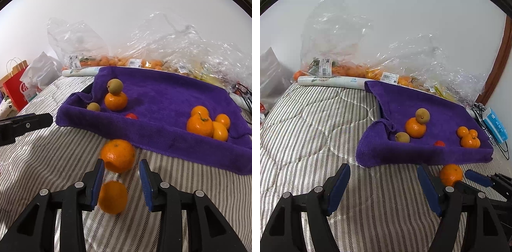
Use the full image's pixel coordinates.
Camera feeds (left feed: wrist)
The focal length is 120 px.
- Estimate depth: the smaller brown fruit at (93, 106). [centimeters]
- About 20.5 cm.
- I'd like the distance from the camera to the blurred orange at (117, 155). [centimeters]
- About 12.8 cm.
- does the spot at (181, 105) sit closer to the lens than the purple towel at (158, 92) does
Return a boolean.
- True
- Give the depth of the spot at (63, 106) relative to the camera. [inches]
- About 7.7 in.
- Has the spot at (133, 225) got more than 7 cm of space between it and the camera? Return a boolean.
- True
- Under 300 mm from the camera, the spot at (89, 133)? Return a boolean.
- True
